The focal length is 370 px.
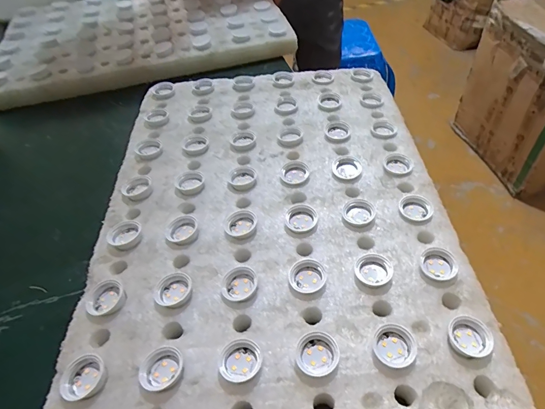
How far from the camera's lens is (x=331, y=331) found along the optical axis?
0.305 metres

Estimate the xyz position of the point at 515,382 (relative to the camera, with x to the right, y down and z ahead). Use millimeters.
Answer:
(185, 135, 265)

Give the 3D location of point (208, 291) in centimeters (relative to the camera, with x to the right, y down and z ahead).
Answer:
(-5.9, 8.1, 34.2)

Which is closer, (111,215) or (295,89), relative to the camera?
(111,215)

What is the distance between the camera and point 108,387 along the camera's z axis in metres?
0.296

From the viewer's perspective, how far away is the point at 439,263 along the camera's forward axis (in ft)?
1.103

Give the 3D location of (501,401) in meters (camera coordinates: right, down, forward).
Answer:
(0.170, 0.146, 0.259)

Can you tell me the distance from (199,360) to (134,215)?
0.190 metres

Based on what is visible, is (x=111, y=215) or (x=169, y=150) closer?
(x=111, y=215)

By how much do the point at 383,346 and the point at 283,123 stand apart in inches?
12.83

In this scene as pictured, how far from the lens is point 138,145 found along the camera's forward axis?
1.640ft

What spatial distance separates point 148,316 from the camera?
0.332m

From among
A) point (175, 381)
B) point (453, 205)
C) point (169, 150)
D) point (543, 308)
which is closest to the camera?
point (175, 381)

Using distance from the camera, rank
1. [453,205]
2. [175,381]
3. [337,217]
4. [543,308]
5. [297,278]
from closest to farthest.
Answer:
[175,381] < [297,278] < [337,217] < [543,308] < [453,205]

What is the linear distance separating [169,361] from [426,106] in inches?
78.89

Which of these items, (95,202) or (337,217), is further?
(95,202)

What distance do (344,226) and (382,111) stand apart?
0.718ft

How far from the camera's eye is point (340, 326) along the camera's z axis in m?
0.308

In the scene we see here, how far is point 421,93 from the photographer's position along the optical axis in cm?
206.6

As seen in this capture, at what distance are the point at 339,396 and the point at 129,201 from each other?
30.6 cm

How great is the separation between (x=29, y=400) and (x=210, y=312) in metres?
0.178

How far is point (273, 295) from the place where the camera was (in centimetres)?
33.4

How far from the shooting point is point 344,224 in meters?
0.379
